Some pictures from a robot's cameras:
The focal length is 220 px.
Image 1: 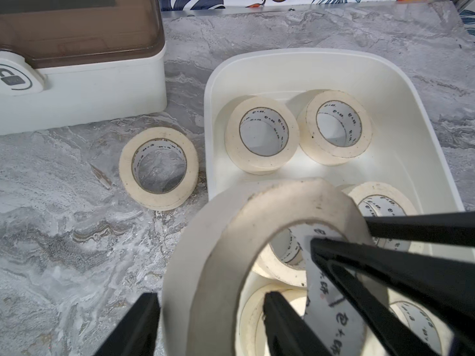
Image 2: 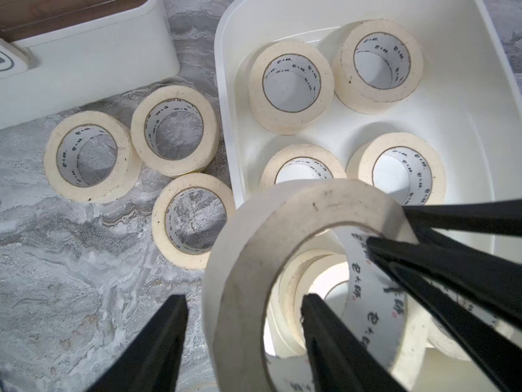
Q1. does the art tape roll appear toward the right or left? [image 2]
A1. Right.

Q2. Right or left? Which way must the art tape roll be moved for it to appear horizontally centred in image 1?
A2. Right.

